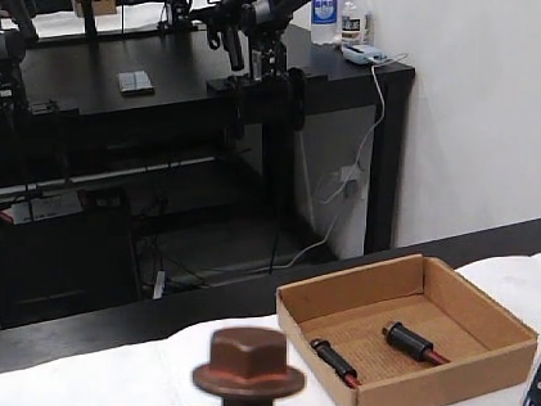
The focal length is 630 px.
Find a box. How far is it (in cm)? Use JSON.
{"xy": [343, 307], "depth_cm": 59.9}
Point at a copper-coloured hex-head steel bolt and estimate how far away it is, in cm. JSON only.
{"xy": [247, 371], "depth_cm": 10.5}
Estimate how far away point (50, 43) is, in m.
1.951
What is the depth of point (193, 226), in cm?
236.7
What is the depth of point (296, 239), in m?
2.256
